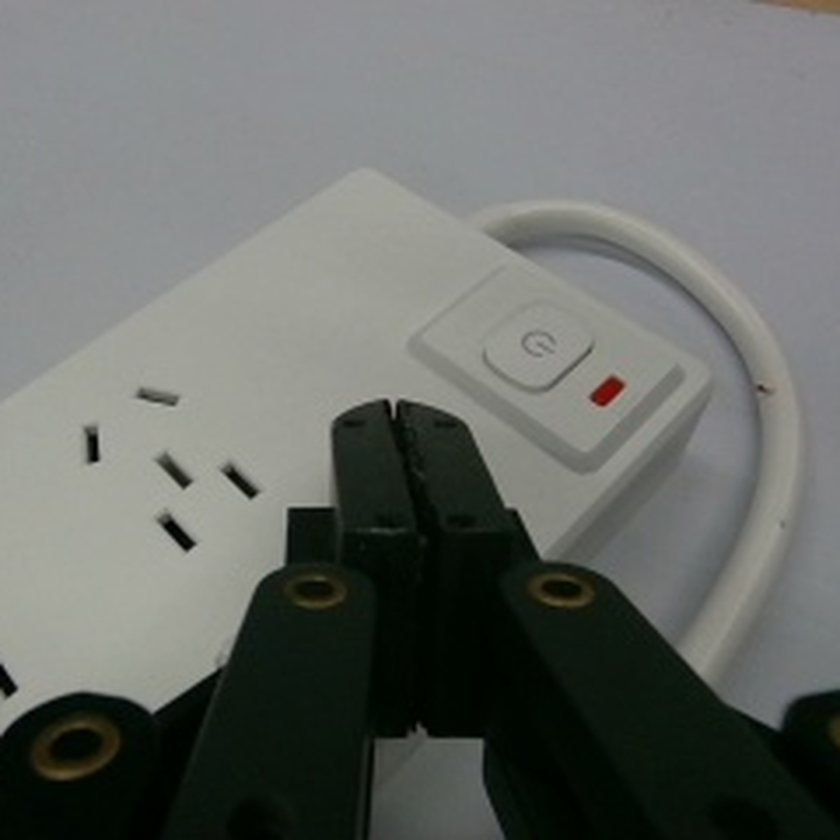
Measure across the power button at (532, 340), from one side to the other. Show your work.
Real span ≈ 1.4 cm
Edge pixels: (511, 319), (566, 373)
Span in pixels = √((566 − 511)² + (373 − 319)²) = 77 px
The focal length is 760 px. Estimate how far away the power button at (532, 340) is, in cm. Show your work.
Distance from the camera = focal length × real span / span in pixels = 760 × 1.4 / 77 = 13.8 cm
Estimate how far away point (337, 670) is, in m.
0.060
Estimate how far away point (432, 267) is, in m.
0.143
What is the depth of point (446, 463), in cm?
8.6
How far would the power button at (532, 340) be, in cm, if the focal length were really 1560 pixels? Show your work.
Distance from the camera = focal length × real span / span in pixels = 1560 × 1.4 / 77 = 28.4 cm
